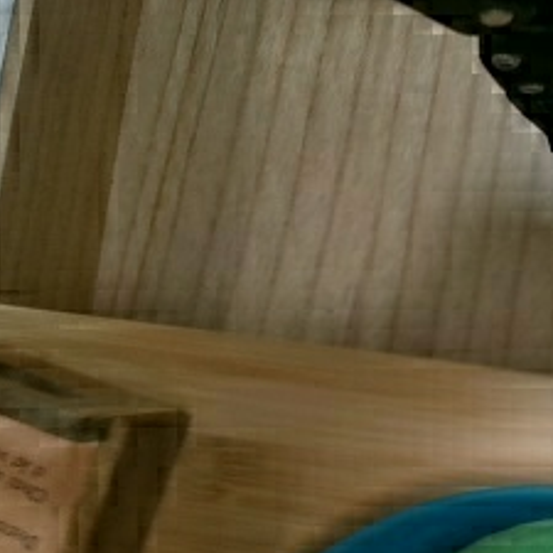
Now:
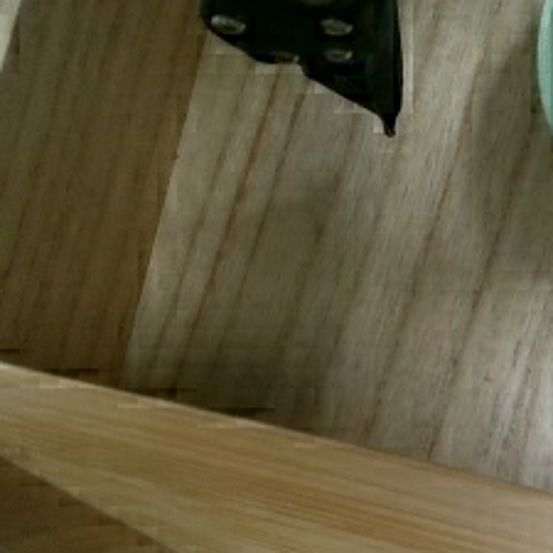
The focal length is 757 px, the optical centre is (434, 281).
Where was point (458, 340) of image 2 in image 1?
[309, 287]
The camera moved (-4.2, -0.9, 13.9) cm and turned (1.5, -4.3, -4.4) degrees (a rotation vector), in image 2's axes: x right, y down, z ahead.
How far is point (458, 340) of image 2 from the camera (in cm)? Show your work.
Match in image 1: (309, 287)
Lens distortion: small
With the camera's turn undone = (309, 287) rotated by (-1.5, 4.3, 4.4) degrees = (366, 299)
Parallax in x = 366 - 458 = -92 px
Pixels from centre = 366 - 434 = -68 px
Depth = (focal length * move right - pixels from centre * move ahead) / parallax = (757 * (-4.2) - (-68) * 13.9) / (-92) = (-3179.4 - (-945.2)) / (-92) = -2234.2 / (-92) = 24.3 cm
